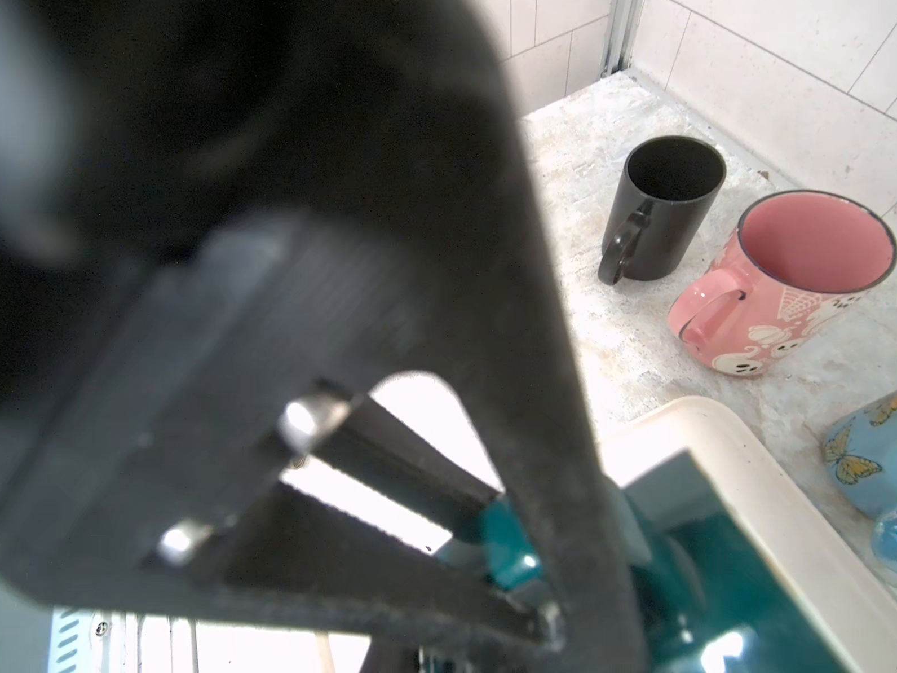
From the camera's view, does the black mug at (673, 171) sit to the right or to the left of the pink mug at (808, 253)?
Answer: left
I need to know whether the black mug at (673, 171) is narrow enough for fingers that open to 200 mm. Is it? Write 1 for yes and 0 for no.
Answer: 1
